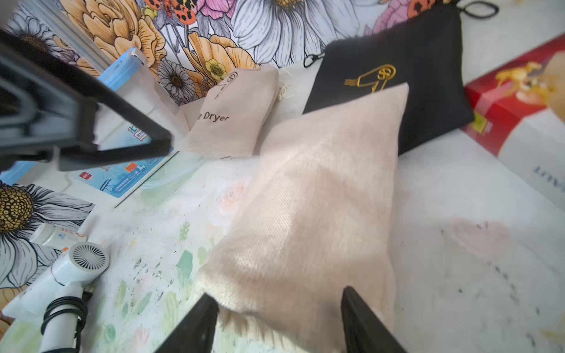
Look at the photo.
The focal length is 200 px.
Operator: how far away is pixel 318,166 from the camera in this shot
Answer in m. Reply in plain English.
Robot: The depth of pixel 318,166 is 0.152 m.
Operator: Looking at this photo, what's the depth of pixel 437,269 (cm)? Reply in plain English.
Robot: The z-distance from the camera to pixel 437,269 is 16.3 cm.
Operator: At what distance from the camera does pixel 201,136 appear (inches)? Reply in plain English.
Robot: Relative to the camera, pixel 201,136 sits at a depth of 13.5 in.
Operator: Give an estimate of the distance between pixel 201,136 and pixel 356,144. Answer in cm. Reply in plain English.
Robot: In the real scene, pixel 201,136 and pixel 356,144 are separated by 27.0 cm, point to point.
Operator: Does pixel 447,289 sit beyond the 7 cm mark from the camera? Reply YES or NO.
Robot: YES
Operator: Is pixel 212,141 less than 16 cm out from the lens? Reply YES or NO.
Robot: NO
